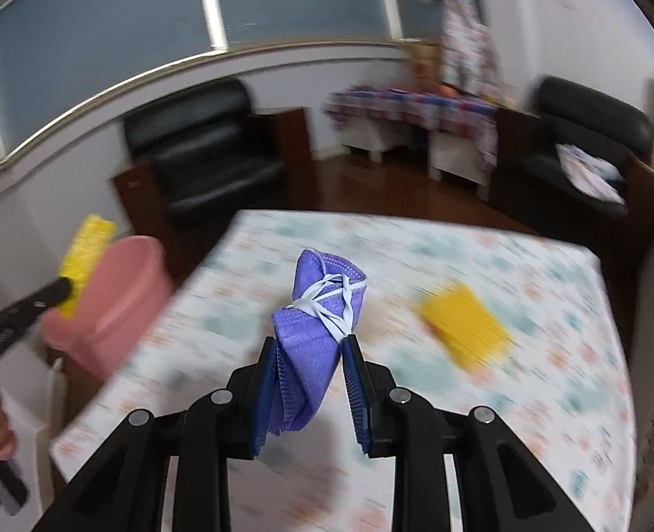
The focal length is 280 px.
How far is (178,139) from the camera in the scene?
1270 mm

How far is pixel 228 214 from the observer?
114.7cm

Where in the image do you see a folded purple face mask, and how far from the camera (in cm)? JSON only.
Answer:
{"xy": [314, 320], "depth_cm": 12.6}

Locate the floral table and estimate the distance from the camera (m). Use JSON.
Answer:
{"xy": [420, 371], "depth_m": 0.203}

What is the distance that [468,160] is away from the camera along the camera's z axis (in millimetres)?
1325

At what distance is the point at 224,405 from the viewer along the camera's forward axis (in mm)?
72

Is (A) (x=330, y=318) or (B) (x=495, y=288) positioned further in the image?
(B) (x=495, y=288)

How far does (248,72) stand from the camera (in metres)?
1.471

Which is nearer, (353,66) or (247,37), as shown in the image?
(247,37)

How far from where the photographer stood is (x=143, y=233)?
0.974 meters

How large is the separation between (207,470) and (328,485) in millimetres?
137

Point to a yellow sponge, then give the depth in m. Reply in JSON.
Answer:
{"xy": [466, 325], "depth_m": 0.215}

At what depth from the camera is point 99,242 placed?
0.608ft

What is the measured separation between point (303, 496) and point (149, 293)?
0.281 m

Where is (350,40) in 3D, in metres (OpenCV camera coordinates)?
(0.210, -1.757, 1.661)

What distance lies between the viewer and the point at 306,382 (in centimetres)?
11.1

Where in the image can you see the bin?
(110, 302)

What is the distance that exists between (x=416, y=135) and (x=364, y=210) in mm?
1117

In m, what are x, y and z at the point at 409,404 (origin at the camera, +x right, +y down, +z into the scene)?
(0.026, 0.041, 0.075)

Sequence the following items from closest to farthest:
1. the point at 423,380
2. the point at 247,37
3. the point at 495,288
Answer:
1. the point at 423,380
2. the point at 495,288
3. the point at 247,37

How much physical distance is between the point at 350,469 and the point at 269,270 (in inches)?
9.19
